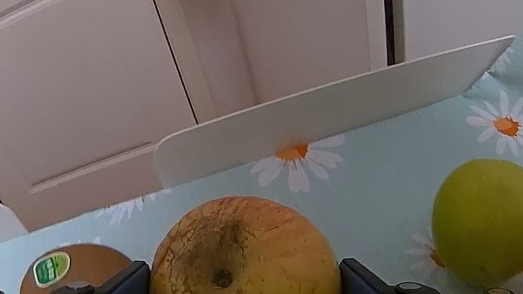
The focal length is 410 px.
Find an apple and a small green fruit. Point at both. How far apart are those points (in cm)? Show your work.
Apple: pixel (245, 280), depth ≈ 12.1 cm
Small green fruit: pixel (488, 211), depth ≈ 13.9 cm
Difference in the image plane ≈ 9.7 cm
Depth difference = 13.9 - 12.1 = 1.8 cm
Straight-line distance = sqrt(difference in the image plane^2 + depth difference^2) = sqrt(9.7^2 + 1.8^2) = 9.9 cm
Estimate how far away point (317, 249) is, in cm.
12.8
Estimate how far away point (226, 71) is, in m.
1.158
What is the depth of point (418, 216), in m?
0.198
